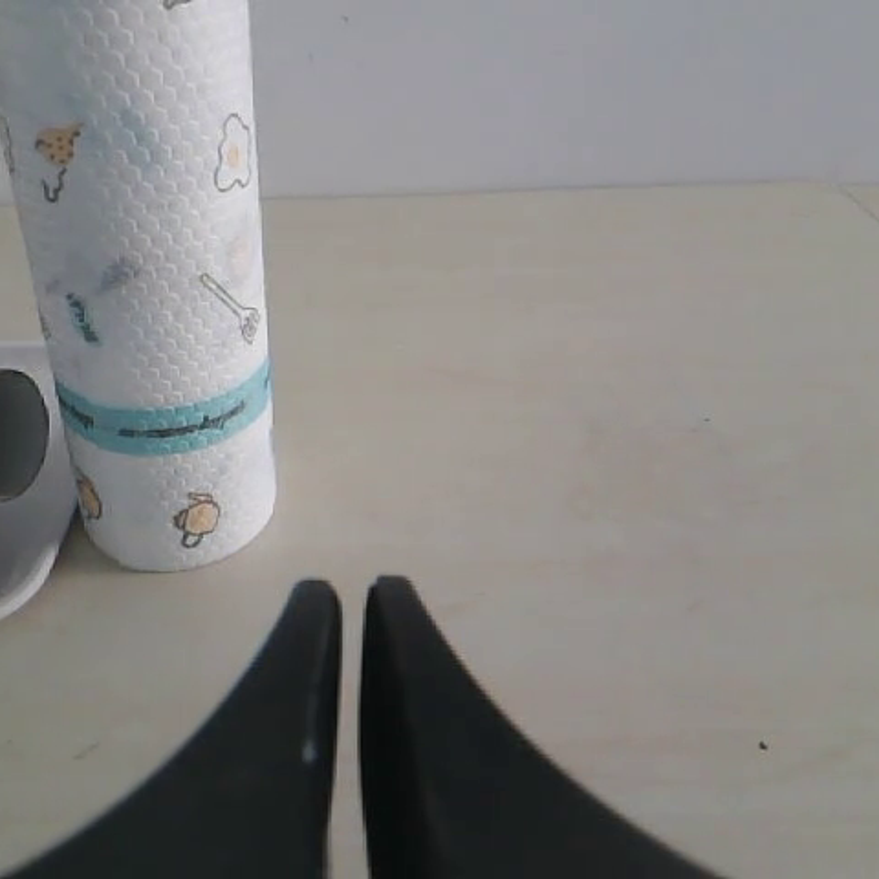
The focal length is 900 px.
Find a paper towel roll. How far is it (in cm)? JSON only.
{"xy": [119, 96], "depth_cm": 26.3}
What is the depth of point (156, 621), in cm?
34.8
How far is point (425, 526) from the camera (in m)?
0.389
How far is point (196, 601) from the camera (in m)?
0.357
